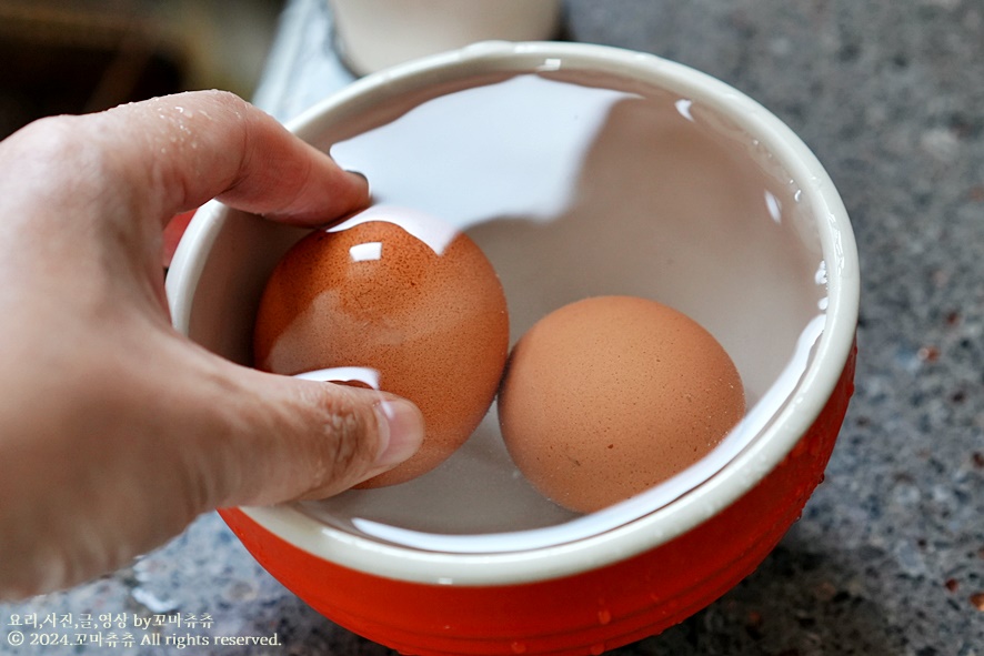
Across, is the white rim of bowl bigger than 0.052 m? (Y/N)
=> Y
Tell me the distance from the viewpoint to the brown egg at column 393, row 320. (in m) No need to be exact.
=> 0.27
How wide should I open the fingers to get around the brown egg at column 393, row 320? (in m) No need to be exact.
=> 0.05
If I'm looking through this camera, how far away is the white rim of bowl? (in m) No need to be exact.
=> 0.22
